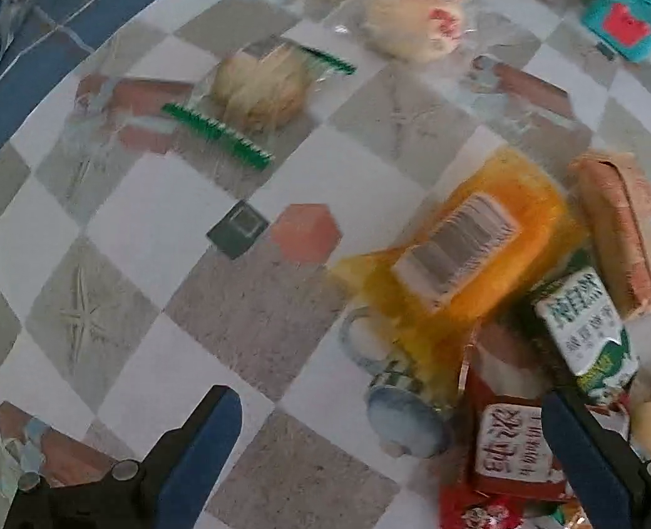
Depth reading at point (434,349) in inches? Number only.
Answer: 5.9
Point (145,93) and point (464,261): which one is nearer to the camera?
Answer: point (464,261)
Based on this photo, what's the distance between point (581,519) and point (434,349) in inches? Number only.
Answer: 4.5
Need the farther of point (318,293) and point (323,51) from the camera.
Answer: point (323,51)
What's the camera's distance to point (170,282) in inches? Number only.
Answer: 6.6
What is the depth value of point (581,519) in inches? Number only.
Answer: 4.6
